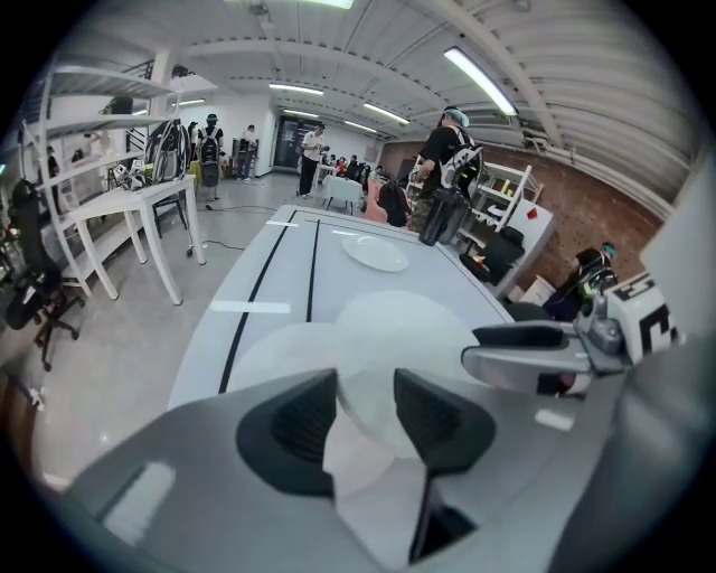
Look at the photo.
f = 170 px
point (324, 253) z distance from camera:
323 mm
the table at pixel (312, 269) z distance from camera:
274 mm
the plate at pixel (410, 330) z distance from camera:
136 mm
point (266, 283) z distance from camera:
218 mm
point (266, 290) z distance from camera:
210 mm
